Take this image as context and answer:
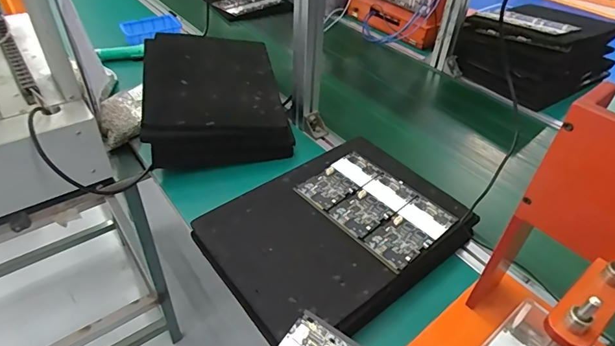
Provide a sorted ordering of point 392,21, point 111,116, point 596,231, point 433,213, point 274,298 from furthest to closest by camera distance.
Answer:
point 392,21 → point 111,116 → point 433,213 → point 274,298 → point 596,231

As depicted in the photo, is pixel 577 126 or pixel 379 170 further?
pixel 379 170

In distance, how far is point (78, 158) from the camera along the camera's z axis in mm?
676

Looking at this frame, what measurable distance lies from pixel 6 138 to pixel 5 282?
0.96 meters

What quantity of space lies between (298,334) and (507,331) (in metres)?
0.24

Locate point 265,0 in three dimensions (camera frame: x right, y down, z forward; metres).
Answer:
(-0.146, -0.600, 1.415)

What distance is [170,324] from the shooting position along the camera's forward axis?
119.4cm

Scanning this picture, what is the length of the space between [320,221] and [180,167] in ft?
0.95

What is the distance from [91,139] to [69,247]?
891 millimetres

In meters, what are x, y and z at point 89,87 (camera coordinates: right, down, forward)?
(-0.426, -0.168, 0.794)

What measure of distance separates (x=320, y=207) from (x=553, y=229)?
32.4 centimetres

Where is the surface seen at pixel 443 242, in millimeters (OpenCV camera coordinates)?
(194, 99, 582)

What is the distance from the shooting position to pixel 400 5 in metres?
1.30

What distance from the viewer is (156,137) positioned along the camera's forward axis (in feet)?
2.23

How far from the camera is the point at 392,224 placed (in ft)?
1.94

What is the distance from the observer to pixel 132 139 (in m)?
0.80

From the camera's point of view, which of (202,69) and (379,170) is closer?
(379,170)

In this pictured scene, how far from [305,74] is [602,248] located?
56.1cm

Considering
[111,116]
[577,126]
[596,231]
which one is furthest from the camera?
[111,116]

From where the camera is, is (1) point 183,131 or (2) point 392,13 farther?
(2) point 392,13

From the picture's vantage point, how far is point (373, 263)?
0.54 m

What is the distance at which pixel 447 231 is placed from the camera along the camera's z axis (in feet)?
1.92

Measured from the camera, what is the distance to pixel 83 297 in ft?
4.78
